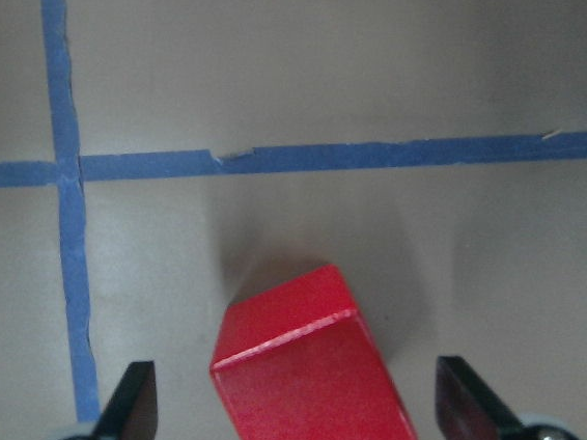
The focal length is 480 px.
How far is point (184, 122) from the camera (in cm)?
18.2
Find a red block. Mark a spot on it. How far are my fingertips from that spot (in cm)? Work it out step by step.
Where the fingertips would meet: pixel (292, 370), depth: about 16.0 cm
Red block: pixel (300, 376), depth: about 14.3 cm
Ahead = object depth - fingertip depth = 14.3 - 16.0 = -1.7 cm
Right of the fingertips: about 0.1 cm
Down from the fingertips: about -0.4 cm
Total distance = sqrt(ahead^2 + right^2 + down^2) = sqrt((-1.7)^2 + 0.1^2 + (-0.4)^2) = 1.7 cm
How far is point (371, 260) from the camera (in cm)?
18.7
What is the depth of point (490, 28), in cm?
17.4
